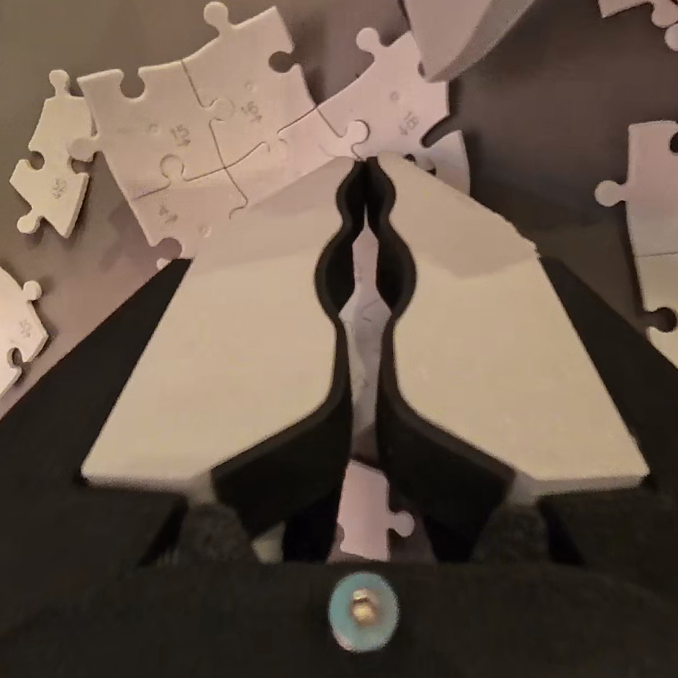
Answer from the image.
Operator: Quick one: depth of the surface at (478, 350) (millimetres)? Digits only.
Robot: 79
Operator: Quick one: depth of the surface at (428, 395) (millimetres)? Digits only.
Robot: 75
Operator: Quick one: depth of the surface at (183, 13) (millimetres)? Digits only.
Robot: 144
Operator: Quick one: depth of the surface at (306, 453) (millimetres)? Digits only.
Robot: 74
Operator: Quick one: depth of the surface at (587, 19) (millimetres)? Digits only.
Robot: 117
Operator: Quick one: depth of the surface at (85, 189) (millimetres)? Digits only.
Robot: 164
